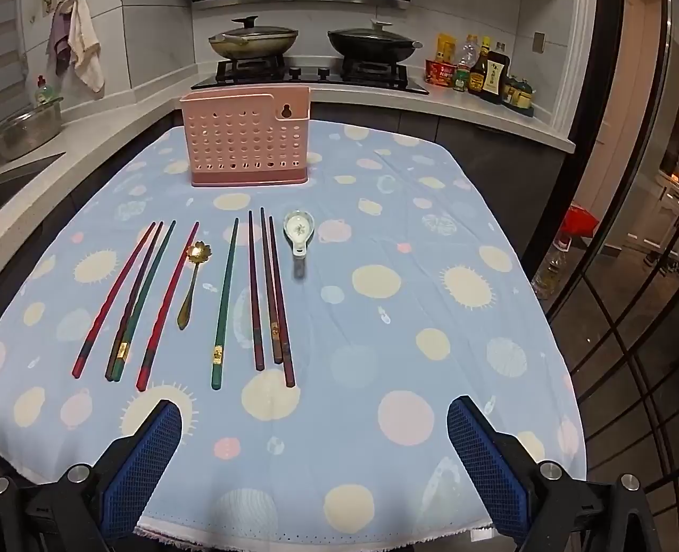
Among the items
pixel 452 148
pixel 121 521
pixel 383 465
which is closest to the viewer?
pixel 121 521

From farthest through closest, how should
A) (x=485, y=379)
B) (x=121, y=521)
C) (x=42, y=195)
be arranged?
(x=42, y=195)
(x=485, y=379)
(x=121, y=521)

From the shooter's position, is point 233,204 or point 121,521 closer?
point 121,521

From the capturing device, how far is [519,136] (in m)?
0.895

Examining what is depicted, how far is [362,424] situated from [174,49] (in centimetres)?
141.0

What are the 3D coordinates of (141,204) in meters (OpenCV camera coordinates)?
(-0.293, -0.115, 0.425)

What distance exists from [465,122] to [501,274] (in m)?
0.713

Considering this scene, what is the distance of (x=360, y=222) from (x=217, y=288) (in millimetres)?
200

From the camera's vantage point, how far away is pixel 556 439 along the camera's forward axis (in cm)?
22.3

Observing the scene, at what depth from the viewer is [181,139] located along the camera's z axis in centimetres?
63.0

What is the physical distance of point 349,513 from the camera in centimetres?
17.5

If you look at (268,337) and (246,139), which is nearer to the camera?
(268,337)

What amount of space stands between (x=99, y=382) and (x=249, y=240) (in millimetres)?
228

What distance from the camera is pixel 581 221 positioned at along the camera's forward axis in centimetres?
120.5

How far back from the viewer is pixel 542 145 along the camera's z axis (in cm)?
90.6

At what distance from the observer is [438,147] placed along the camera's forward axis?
26.79 inches

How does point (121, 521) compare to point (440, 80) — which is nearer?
point (121, 521)

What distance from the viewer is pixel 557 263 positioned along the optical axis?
52.55 inches

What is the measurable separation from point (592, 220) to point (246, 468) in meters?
1.678

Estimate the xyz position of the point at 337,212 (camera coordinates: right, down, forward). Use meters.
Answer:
(-0.003, -0.084, 0.434)

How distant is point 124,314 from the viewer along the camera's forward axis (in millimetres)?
279

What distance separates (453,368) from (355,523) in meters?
0.157

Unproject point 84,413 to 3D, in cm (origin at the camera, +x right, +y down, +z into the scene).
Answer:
(-21.2, 10.9, 19.5)
